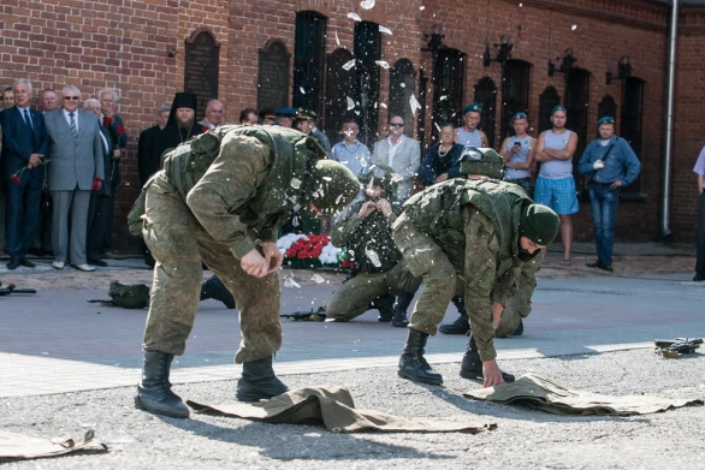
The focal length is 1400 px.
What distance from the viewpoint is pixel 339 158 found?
56.1ft

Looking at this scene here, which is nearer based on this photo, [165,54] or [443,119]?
[165,54]

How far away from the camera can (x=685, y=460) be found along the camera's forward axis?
6.26m

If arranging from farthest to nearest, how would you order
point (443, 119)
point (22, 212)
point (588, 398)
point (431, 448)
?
point (443, 119) > point (22, 212) > point (588, 398) > point (431, 448)

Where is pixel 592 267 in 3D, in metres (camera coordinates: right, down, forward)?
(3.50, 0.47, 20.36)

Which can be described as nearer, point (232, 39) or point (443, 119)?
point (232, 39)

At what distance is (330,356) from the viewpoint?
9407 mm

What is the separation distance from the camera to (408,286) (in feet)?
38.4

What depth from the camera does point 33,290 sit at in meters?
13.2

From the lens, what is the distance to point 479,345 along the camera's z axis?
7915 millimetres

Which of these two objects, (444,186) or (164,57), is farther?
(164,57)

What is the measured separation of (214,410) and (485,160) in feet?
10.2

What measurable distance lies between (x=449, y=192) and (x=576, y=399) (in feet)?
4.84

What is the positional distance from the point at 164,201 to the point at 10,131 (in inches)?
342

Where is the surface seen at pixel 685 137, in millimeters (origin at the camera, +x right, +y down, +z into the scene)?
(6944, -2034, 29174)

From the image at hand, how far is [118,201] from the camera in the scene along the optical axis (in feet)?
58.3

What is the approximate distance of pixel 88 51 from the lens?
17.1m

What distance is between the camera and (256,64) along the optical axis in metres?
19.8

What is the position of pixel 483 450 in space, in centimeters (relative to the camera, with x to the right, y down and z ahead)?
(59, 97, 629)

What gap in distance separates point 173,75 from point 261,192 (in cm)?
1173

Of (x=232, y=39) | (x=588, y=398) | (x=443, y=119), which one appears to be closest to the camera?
(x=588, y=398)

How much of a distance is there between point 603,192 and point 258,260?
1455cm

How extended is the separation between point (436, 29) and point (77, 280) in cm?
1052
